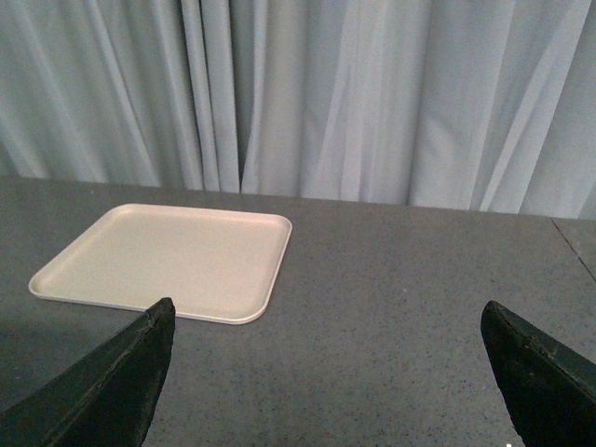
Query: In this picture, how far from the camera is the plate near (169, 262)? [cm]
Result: 51.9 centimetres
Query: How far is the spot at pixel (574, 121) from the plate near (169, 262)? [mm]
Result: 595 millimetres
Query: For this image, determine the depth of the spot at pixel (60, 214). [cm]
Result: 63.6 centimetres
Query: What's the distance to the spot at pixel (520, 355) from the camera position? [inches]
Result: 3.3 inches
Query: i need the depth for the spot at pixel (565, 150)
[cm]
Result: 53.3 centimetres
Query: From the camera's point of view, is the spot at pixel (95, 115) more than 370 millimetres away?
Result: yes
